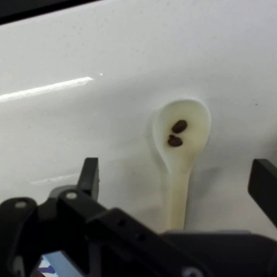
I'd like to know the distance between the surface at [210, 159] and the surface at [222, 60]. Report lengths in cm. -> ~6.7 cm
What distance separates the surface at [270, 242] from the spoon at [181, 165] (cm)? -> ~10.0 cm
Given the surface at [75, 149] and the surface at [29, 39], return the one closer to the camera. -> the surface at [29, 39]
What is the direct line distance between the surface at [229, 123] and the surface at [112, 102] (cm)? -> ~7.8 cm
How far away from the viewer does the spoon at [181, 165] sit (cm)? -> ~19.3 cm
What distance separates the surface at [270, 242] from the camera (cm)? -> ~9.5 cm
What distance is the surface at [112, 102] from the camera at (cm)? -> ~18.0 cm
the depth at the surface at [210, 159] (cm)? -> ~20.0 cm
